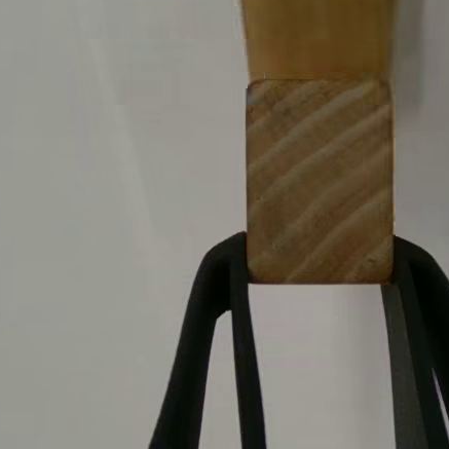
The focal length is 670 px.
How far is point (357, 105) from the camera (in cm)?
10.5
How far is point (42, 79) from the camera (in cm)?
20.3
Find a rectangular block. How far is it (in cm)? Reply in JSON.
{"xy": [316, 119], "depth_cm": 10.6}
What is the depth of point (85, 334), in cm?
26.9
